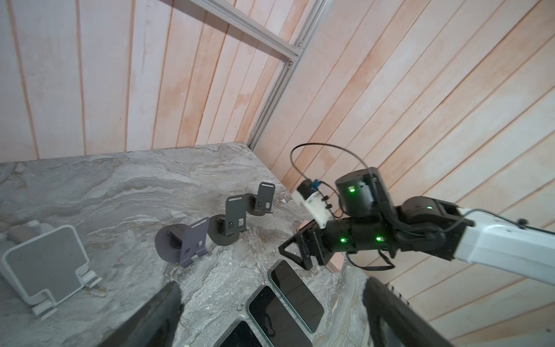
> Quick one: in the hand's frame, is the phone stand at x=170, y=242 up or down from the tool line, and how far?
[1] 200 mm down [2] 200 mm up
1
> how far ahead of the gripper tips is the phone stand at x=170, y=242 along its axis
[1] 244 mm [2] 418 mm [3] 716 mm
1
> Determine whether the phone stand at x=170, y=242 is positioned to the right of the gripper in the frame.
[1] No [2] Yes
1
